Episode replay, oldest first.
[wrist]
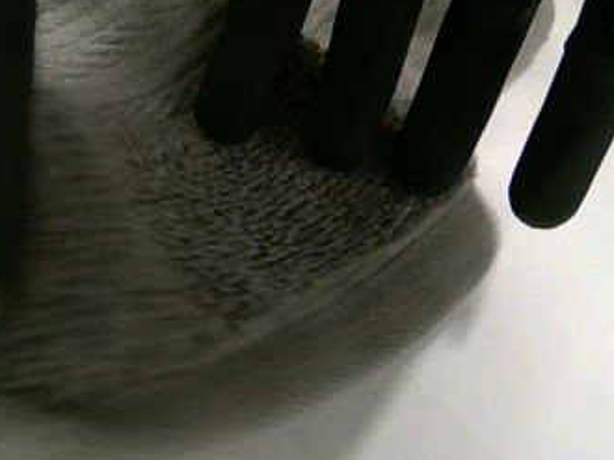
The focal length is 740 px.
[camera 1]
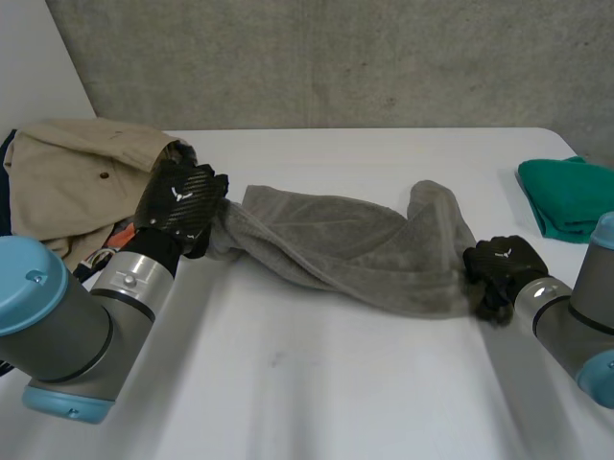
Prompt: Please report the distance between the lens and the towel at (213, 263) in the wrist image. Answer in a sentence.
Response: The camera depth at the towel at (213, 263) in the wrist image is 13.7 centimeters.

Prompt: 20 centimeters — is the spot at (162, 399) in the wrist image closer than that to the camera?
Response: yep

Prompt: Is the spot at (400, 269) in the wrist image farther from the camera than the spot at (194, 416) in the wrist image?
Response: yep

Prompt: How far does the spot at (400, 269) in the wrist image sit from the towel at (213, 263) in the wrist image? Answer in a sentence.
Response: The Euclidean distance from the towel at (213, 263) in the wrist image to the spot at (400, 269) in the wrist image measures 4.9 centimeters.

